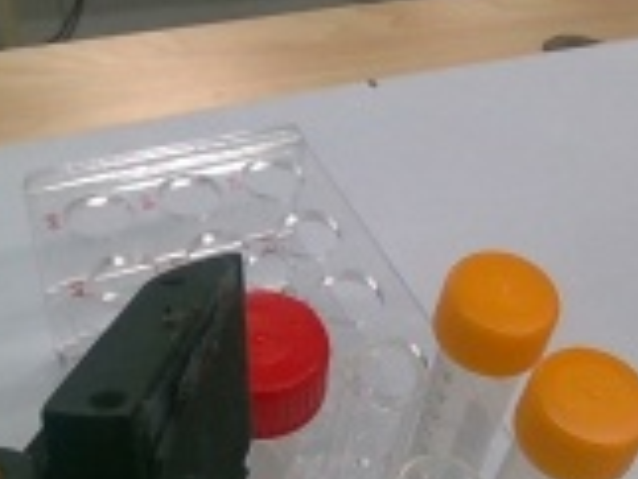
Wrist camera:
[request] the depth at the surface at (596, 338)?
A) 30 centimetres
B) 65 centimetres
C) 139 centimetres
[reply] A
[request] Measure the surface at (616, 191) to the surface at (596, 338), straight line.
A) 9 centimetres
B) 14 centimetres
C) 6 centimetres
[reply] A
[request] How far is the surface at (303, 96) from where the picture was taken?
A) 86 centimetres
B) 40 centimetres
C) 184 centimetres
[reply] B
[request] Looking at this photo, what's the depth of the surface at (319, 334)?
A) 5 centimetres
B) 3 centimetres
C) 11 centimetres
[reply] C
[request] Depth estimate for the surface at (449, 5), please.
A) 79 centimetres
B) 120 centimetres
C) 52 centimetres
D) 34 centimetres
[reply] C
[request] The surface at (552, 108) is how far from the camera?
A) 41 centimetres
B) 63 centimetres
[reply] A
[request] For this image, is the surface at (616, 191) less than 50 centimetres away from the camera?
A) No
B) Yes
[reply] B
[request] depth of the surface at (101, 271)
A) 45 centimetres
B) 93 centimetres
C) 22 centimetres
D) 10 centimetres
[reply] C
